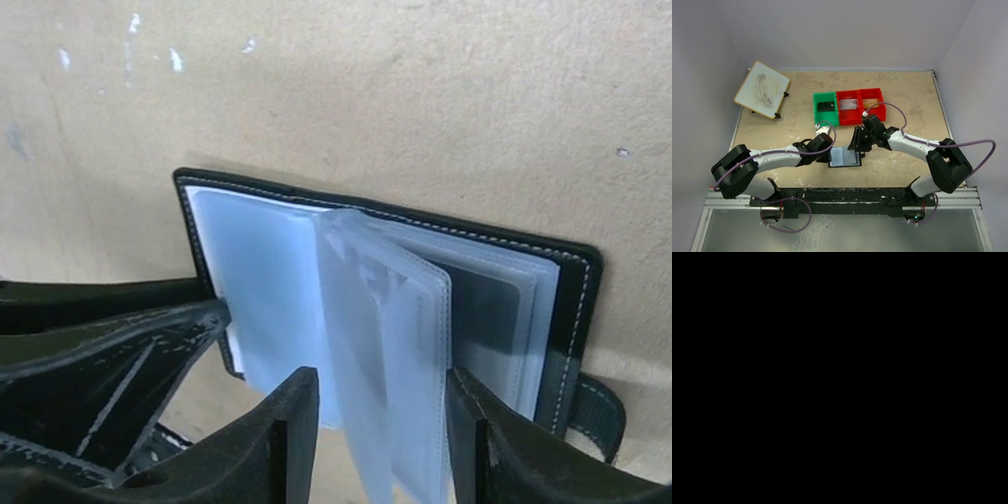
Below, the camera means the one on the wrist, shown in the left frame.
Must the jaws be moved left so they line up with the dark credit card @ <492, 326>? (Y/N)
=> N
